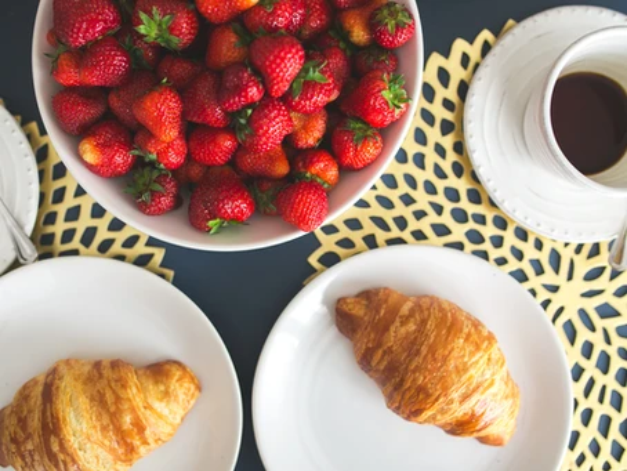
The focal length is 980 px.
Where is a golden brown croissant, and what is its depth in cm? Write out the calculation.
Location: (432, 363)
Edge pixels: (341, 299), (515, 424)
Span in the image = √((515 − 341)² + (424 − 299)²) = 214 px
Physical span ≈ 13.9 cm
Distance = focal length × physical span ÷ span in the image = 980 × 13.9 ÷ 214 = 63.7 cm
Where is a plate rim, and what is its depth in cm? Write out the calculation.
Location: (365, 256)
Edge pixels: (268, 336), (547, 316)
Span in the image = √((547 − 268)² + (336 − 316)²) = 280 px
Physical span ≈ 18.5 cm
Distance = focal length × physical span ÷ span in the image = 980 × 18.5 ÷ 280 = 64.8 cm
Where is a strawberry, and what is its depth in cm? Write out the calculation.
Location: (377, 98)
Edge pixels: (341, 109), (406, 91)
Span in the image = √((406 − 341)² + (109 − 91)²) = 67 px
Physical span ≈ 3.9 cm
Distance = focal length × physical span ÷ span in the image = 980 × 3.9 ÷ 67 = 57.0 cm
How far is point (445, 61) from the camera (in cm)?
66.3
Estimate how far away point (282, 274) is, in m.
0.665
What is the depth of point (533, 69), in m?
0.651
